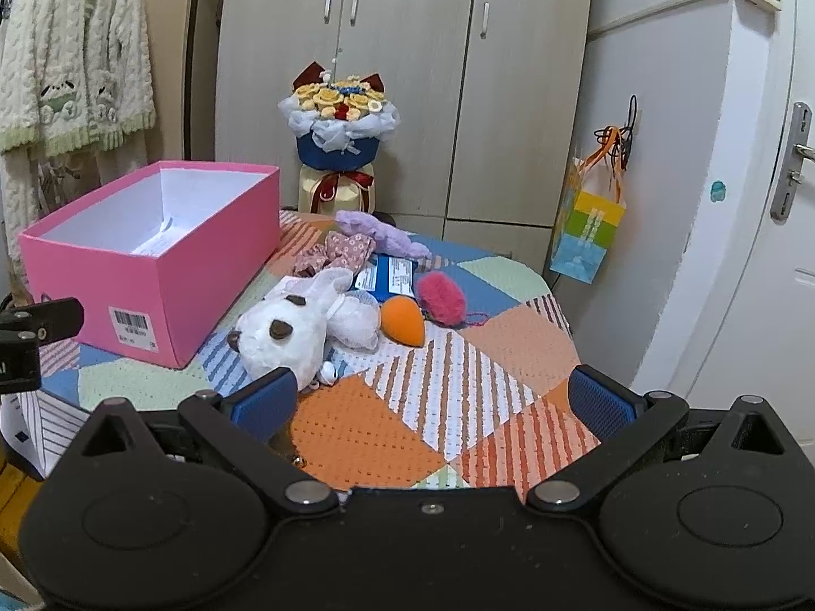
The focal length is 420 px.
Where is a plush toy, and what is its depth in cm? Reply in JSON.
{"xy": [392, 241], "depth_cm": 50.5}
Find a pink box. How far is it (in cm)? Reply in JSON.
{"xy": [163, 221], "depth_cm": 54.5}
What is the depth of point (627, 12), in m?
0.841
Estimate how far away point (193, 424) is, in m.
0.070
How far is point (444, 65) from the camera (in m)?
1.055
